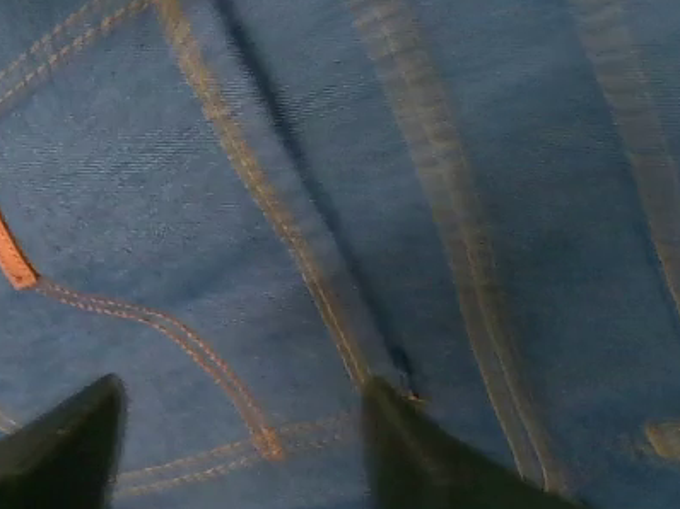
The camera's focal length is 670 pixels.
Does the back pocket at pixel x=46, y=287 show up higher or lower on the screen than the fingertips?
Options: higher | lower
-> higher
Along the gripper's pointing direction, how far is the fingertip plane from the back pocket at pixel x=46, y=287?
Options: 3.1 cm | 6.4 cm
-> 6.4 cm
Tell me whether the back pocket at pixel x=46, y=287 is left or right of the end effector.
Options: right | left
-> left
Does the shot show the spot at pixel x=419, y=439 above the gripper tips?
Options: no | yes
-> no
